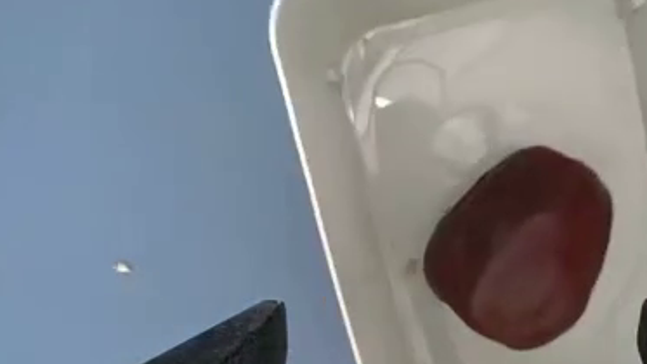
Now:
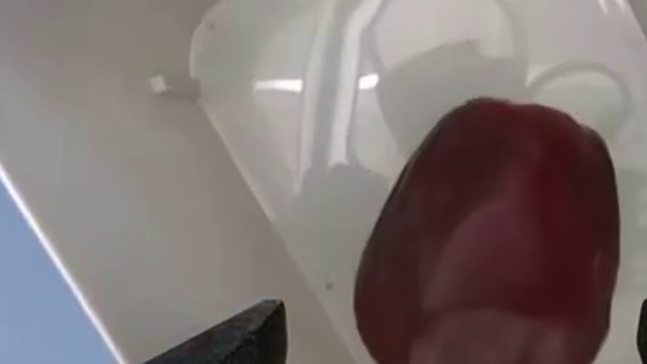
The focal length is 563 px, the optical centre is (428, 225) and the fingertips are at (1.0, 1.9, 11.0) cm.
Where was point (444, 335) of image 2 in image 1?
[497, 285]
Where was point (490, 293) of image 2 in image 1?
[530, 266]
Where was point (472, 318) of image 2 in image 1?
[517, 278]
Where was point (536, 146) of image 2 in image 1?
[575, 186]
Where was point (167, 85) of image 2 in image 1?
[335, 77]
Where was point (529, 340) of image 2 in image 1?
[546, 300]
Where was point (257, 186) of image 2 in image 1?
[370, 155]
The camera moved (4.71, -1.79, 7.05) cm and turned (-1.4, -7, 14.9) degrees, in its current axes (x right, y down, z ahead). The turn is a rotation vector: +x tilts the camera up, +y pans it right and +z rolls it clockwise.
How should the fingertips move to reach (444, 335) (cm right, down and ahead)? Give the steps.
Same point in image 1: (497, 285)
Lens distortion: small
With the camera's turn undone = (497, 285) rotated by (1.4, 7, -14.9) degrees = (579, 243)
Shift in x = 579 - 444 = 135 px
Pixels from centre = 579 - 428 = 151 px
Depth = (focal length * move right - pixels from centre * move ahead) / shift = (563 * 4.71 - 151 * 7.05) / 135 = (2651.73 - 1064.55) / 135 = 1587.18 / 135 = 11.8 cm
Right of the camera = (x - centre x) * depth / focal length = (444 - 428) * 11.8 / 563 = 0.3 cm
Down from the camera = (y - centre y) * depth / focal length = (335 - 225) * 11.8 / 563 = 2.3 cm
From the fingertips = (right, down, depth) - fingertips = (0.3, 2.3, 11.8) - (1.0, 1.9, 11.0) = (-0.7, 0.4, 0.8) cm
Would the fingertips close on that exact spot? maybe
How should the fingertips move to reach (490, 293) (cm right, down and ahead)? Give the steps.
Same point in image 1: (530, 266)
Lens distortion: small
With the camera's turn undone = (530, 266) rotated by (1.4, 7, -14.9) degrees = (608, 216)
Shift in x = 608 - 490 = 118 px
Pixels from centre = 608 - 428 = 180 px
Depth = (focal length * move right - pixels from centre * move ahead) / shift = (563 * 4.71 - 180 * 7.05) / 118 = (2651.73 - 1269) / 118 = 1382.73 / 118 = 11.7 cm
Right of the camera = (x - centre x) * depth / focal length = (490 - 428) * 11.7 / 563 = 1.3 cm
Down from the camera = (y - centre y) * depth / focal length = (293 - 225) * 11.7 / 563 = 1.4 cm
From the fingertips = (right, down, depth) - fingertips = (1.3, 1.4, 11.7) - (1.0, 1.9, 11.0) = (0.3, -0.5, 0.7) cm
Would the fingertips close on that exact spot? maybe
